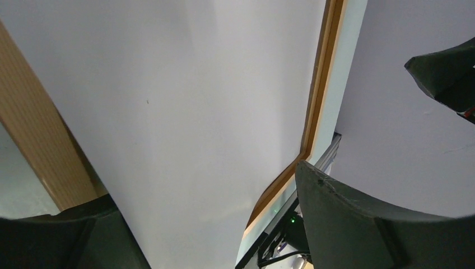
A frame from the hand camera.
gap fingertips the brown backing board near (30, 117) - 10.1cm.
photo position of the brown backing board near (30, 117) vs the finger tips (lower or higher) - Higher.
